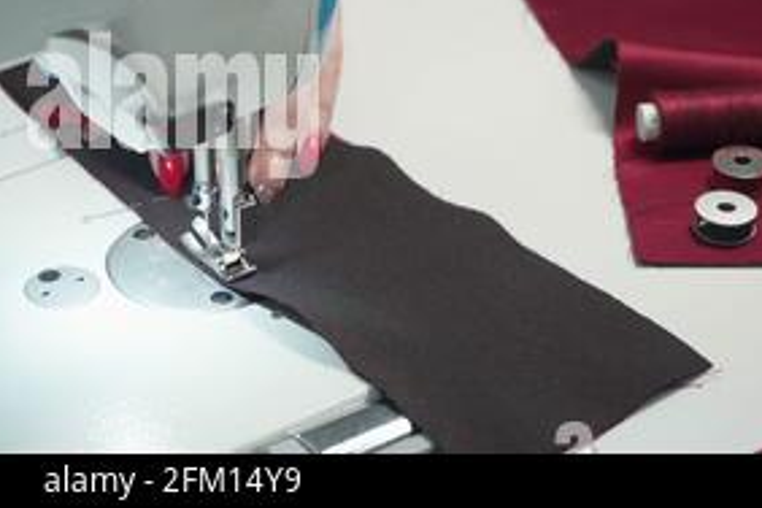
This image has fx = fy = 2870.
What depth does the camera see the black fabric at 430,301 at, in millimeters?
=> 890
